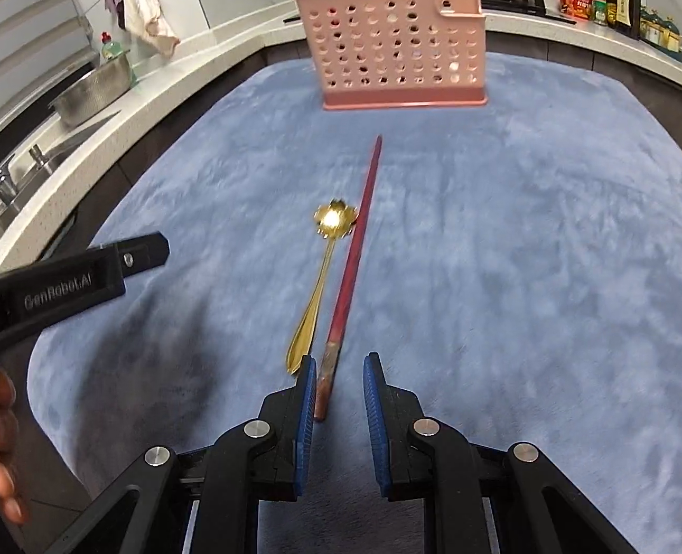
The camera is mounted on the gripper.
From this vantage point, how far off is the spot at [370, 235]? 21.0 cm.
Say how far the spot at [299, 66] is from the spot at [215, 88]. 18.5 cm.
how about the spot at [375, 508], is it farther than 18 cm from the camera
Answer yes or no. No.
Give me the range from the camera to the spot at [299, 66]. 48.5 cm.
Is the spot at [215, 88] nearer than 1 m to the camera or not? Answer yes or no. Yes.
